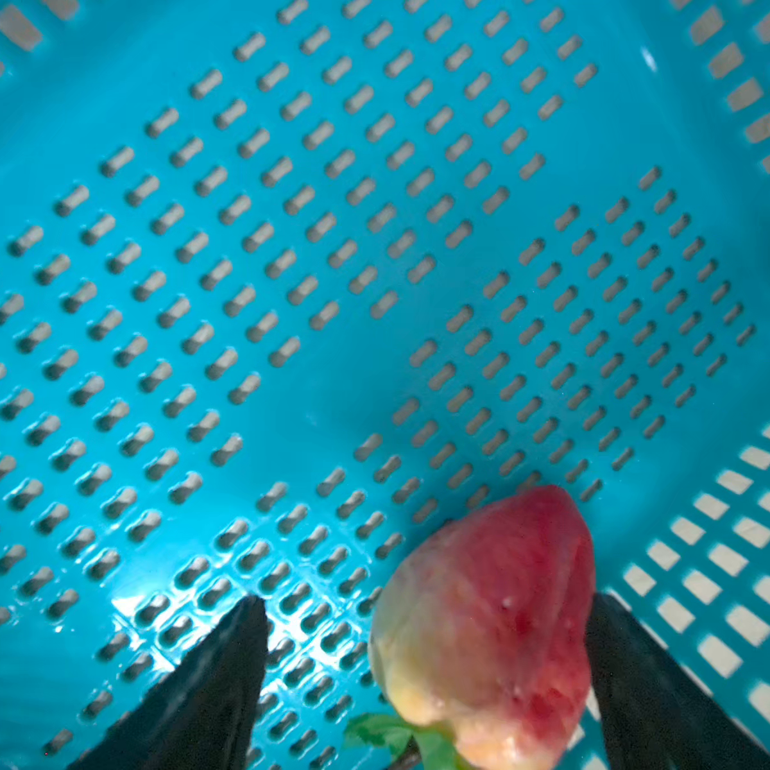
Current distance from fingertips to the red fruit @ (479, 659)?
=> Roughly 15mm
